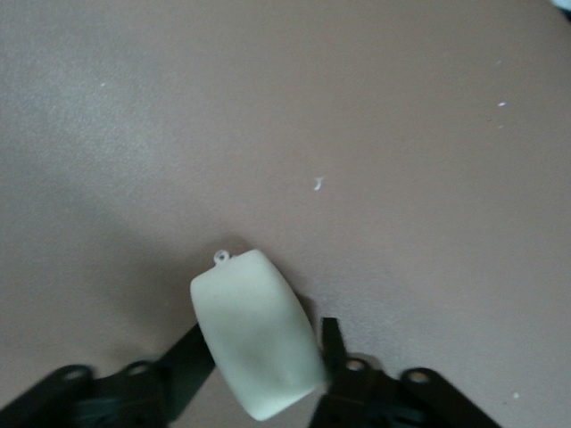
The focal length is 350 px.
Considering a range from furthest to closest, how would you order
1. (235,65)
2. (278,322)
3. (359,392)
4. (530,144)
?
1. (530,144)
2. (235,65)
3. (278,322)
4. (359,392)

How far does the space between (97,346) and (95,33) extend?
12.8cm

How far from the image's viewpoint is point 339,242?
0.166m

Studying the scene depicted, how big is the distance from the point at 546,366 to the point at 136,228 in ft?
0.760

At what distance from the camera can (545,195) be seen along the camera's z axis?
19.4 cm

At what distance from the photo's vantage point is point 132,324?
0.475 ft

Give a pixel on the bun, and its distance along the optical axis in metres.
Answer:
(256, 333), 0.126 metres

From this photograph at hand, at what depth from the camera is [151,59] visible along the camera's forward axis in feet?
0.474

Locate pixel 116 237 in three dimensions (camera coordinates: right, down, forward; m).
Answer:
(-0.071, 0.008, 0.143)

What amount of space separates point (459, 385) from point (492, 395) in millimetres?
22

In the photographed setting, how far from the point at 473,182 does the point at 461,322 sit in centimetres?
7.5

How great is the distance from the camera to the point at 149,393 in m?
0.094

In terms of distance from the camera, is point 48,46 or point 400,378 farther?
point 48,46

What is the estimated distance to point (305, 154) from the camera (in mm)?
161

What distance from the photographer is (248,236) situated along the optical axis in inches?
6.12

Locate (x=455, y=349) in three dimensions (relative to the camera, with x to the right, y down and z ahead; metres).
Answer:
(0.089, 0.070, 0.182)

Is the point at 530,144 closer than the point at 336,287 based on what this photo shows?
No

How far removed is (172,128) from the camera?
5.79 inches
